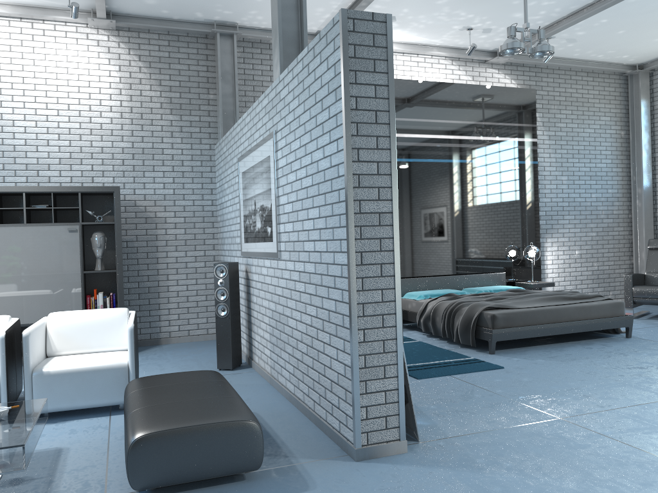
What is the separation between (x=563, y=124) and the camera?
366 inches

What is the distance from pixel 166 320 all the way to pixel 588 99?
757 centimetres

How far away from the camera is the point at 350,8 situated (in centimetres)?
678

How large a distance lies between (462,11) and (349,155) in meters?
4.81

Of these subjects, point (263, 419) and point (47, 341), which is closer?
point (263, 419)

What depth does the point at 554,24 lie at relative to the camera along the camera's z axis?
7.51 m

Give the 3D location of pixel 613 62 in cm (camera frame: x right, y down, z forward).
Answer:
(466, -302, 934)

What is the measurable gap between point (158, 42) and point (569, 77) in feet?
21.2

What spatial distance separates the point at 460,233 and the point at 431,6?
322 centimetres

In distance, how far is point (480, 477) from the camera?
2.89 m

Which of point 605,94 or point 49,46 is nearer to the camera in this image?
point 49,46

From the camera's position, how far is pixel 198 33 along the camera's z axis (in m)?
7.12

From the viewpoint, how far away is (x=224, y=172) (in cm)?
675

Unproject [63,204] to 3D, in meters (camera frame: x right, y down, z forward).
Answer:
(-3.05, -0.48, 6.55)

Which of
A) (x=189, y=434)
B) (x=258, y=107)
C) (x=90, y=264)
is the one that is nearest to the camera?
(x=189, y=434)

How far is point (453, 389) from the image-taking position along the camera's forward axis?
179 inches

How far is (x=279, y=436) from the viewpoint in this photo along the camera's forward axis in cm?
360

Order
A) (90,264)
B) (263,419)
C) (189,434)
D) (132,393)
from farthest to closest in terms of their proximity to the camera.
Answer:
(90,264) > (263,419) > (132,393) > (189,434)

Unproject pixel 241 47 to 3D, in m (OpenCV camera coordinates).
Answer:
(-1.15, -2.62, 7.48)

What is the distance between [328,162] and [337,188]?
8.5 inches

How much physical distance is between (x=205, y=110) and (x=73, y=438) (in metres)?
4.69

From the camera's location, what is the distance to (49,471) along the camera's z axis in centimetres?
315

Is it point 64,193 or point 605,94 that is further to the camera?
point 605,94
